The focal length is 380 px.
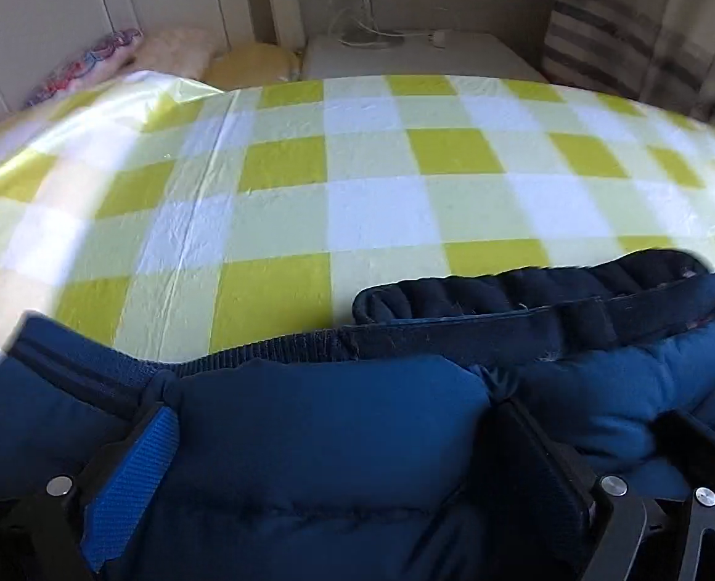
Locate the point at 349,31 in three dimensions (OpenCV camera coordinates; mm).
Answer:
(-11, -679, 836)

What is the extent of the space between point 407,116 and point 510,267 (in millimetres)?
156

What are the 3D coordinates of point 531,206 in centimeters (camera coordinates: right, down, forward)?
(10.8, -5.2, 21.4)

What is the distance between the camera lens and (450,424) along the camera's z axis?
111mm

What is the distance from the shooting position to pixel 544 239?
198 mm

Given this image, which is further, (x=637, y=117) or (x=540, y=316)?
(x=637, y=117)

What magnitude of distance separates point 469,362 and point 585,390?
45mm

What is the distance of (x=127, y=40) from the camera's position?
620mm

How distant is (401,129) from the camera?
0.263 metres

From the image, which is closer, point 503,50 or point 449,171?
point 449,171

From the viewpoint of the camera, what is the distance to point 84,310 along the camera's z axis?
18.0 centimetres

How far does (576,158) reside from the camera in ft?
0.819

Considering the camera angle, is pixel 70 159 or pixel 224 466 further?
pixel 70 159

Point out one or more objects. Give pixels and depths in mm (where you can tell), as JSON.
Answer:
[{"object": "white headboard", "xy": [55, 18]}, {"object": "blue padded jacket", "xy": [332, 449], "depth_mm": 104}, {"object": "white bedside table", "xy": [412, 55], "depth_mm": 724}]

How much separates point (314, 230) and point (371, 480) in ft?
0.454

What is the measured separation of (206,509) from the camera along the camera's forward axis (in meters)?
0.094

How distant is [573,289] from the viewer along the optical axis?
0.509ft
